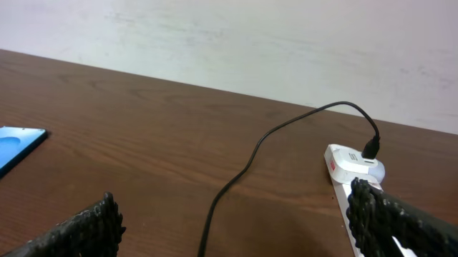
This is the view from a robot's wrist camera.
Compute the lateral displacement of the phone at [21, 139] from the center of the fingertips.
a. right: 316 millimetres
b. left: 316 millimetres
b

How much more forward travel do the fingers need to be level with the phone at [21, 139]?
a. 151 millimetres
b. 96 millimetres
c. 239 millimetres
c

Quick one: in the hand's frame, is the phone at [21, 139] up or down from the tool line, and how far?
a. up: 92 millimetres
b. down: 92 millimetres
b

